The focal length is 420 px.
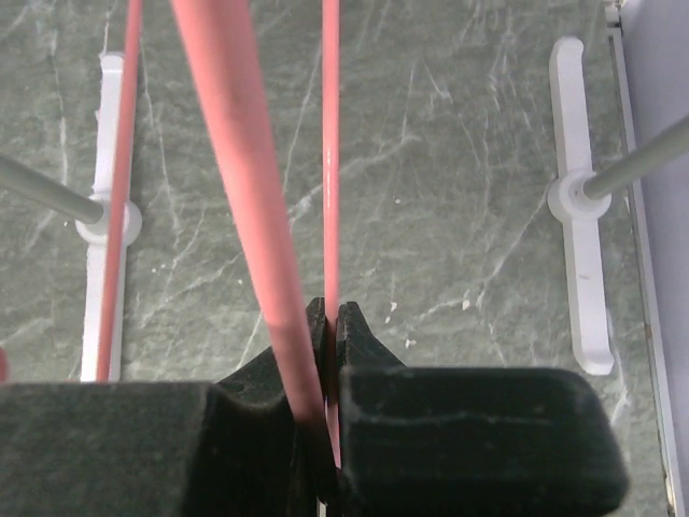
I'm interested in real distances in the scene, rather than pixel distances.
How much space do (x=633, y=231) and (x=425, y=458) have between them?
55.0 cm

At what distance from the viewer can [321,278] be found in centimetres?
45.4

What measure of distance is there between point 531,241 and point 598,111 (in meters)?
0.18

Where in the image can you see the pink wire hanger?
(331, 162)

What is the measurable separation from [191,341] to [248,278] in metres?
0.09

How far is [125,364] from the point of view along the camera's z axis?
0.43 m

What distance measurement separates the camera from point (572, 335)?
17.75 inches

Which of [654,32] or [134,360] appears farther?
[654,32]

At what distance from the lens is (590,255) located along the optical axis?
0.45 metres

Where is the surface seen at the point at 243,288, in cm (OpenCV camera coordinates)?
(-11.6, 3.5, 45.0)

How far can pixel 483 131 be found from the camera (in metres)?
0.48

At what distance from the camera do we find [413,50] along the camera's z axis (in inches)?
19.59

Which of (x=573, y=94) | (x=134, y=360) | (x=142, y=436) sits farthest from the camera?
(x=573, y=94)

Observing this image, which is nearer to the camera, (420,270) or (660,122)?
(420,270)

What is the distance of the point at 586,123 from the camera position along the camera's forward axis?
47.2 cm

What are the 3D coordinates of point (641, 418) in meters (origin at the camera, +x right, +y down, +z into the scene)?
(0.306, 0.173, 0.443)

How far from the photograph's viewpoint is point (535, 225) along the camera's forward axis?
1.542 ft

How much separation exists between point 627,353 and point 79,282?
1.943ft
